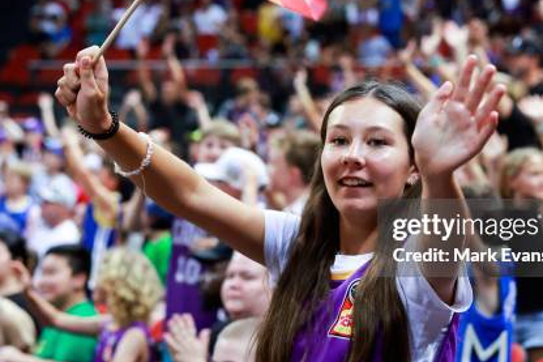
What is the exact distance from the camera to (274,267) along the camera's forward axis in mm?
2709

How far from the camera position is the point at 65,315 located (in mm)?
5094

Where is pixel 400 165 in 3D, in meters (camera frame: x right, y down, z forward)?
(0.27, -0.03, 2.46)

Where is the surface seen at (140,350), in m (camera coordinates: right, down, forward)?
(-0.53, 0.68, 4.69)

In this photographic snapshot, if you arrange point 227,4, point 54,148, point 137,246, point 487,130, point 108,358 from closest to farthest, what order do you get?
1. point 487,130
2. point 108,358
3. point 137,246
4. point 54,148
5. point 227,4

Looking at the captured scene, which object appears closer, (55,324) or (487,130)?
(487,130)

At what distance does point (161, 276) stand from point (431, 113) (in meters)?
4.14

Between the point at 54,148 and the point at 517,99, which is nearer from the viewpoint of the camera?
the point at 517,99

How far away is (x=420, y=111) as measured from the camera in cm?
227

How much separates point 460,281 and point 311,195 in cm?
53

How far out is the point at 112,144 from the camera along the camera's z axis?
2.57 m

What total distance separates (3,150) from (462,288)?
982cm

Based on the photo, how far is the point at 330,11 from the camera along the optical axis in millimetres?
16592

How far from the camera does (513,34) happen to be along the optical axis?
12.9 m

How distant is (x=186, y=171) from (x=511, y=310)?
1.71 meters

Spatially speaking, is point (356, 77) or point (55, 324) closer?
point (55, 324)

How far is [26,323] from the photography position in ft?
18.1

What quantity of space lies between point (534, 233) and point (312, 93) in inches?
468

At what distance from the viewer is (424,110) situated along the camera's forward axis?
7.00ft

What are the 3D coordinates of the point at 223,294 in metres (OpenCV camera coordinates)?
(-0.17, 0.40, 4.09)

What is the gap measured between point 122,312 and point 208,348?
58 cm

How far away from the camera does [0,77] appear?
18142mm

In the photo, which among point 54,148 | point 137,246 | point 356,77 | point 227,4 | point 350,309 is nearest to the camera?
point 350,309
